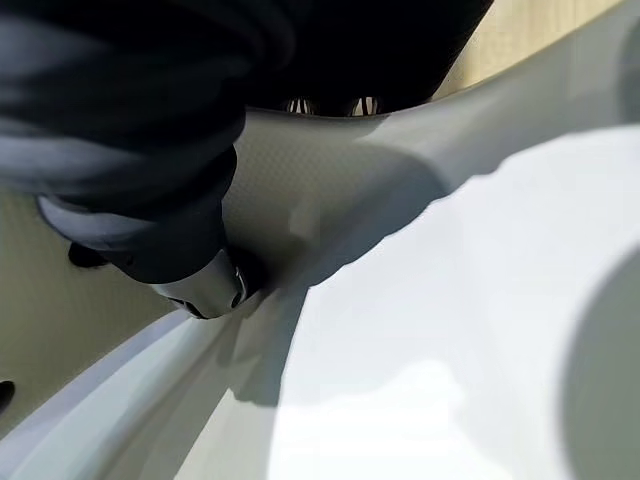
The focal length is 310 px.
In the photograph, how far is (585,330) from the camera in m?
0.09

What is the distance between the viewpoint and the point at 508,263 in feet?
0.32

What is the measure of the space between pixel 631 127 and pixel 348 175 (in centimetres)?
10.9

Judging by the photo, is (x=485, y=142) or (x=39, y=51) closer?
(x=39, y=51)

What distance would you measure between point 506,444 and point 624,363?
0.133 ft

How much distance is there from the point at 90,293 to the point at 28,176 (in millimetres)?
114

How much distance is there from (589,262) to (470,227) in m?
0.03

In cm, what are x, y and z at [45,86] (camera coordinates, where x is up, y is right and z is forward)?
(2.6, -3.9, 4.8)

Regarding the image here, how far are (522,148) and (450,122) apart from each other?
0.084 feet

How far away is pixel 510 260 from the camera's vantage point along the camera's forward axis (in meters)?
0.10

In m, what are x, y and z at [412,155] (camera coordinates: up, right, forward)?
(0.036, 0.039, 0.115)

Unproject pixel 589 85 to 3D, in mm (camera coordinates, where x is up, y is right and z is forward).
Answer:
(68, 114, 125)

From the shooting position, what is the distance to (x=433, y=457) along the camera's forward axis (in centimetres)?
10.7

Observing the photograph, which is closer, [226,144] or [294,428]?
[226,144]

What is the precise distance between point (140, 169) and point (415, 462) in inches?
4.81

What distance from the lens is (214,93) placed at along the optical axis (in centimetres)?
6.3

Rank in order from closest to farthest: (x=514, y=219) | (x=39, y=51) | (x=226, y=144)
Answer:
(x=39, y=51) → (x=226, y=144) → (x=514, y=219)

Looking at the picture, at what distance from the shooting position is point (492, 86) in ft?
0.36

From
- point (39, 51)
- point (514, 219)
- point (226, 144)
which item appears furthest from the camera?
point (514, 219)

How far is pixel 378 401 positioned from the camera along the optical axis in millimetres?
101

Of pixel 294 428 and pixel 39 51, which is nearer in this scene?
pixel 39 51

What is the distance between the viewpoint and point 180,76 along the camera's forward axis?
56 millimetres

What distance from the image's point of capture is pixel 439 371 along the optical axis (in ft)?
0.32
